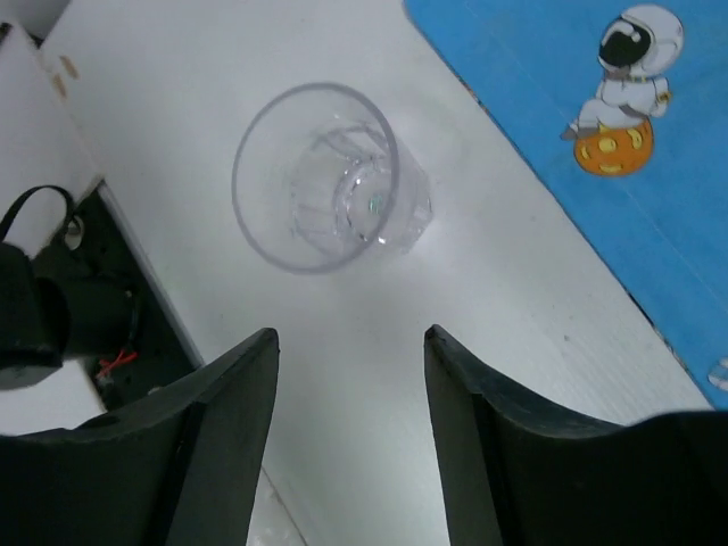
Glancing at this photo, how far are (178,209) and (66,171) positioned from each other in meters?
0.131

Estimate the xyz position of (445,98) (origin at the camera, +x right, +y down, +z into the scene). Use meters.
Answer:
(0.046, -0.103, 0.258)

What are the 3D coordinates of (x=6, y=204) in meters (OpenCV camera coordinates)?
(-0.332, -0.067, 0.410)

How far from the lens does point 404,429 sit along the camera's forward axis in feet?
0.888

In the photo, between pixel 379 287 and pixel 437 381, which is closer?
pixel 437 381

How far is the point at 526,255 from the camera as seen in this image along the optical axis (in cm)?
24.3

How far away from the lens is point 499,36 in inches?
9.68

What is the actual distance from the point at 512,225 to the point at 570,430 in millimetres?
196

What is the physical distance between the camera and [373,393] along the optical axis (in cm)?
27.8

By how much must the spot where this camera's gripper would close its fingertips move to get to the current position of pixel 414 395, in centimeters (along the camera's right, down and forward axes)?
(3.4, 5.2, 11.9)

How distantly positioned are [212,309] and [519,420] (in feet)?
0.950

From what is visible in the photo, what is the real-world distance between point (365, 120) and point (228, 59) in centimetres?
12.6

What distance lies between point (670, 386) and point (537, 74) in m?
0.173

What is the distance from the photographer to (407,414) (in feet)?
0.885

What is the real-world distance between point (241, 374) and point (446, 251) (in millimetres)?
177

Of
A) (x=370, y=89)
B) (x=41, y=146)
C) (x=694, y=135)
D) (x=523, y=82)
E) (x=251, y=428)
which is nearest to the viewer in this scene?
(x=251, y=428)

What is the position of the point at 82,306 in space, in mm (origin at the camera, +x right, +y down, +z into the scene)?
(-193, 21, 303)

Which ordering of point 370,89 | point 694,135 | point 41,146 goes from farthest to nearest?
point 41,146, point 370,89, point 694,135

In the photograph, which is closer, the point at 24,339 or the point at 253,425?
the point at 253,425

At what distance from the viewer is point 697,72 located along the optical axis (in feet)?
0.692

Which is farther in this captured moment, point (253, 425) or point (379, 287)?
point (379, 287)

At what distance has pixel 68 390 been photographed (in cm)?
38.7

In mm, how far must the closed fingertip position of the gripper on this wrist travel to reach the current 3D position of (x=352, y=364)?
139

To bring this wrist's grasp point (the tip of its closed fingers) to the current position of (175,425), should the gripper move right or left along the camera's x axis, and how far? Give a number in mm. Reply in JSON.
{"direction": "left", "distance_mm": 25}

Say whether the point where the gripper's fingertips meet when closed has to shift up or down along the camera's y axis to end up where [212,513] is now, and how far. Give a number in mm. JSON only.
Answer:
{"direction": "down", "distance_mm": 26}

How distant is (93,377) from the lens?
0.377 meters

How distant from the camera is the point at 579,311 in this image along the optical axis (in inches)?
9.18
